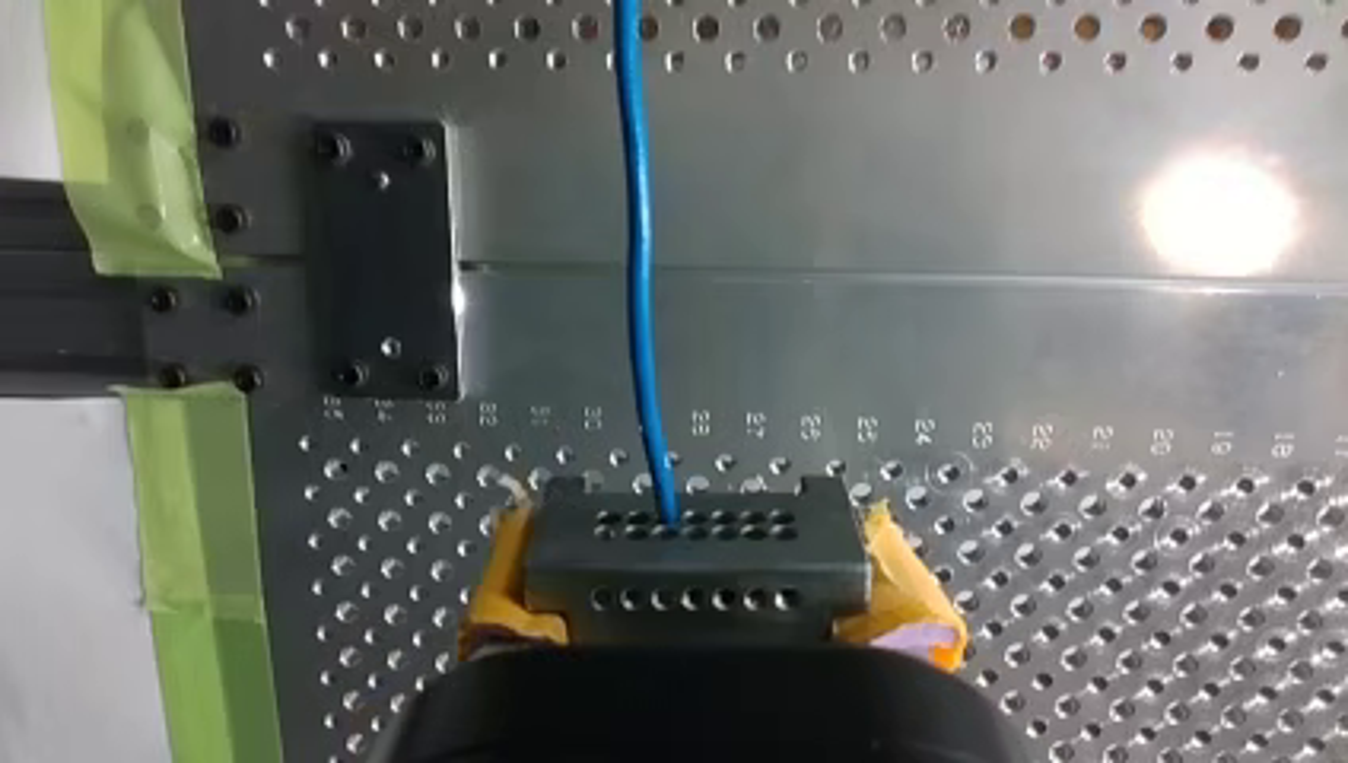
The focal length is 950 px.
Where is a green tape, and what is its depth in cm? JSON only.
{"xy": [116, 39], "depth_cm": 33.4}
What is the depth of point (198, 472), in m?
0.376
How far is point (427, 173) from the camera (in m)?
0.331
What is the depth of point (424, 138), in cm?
32.8
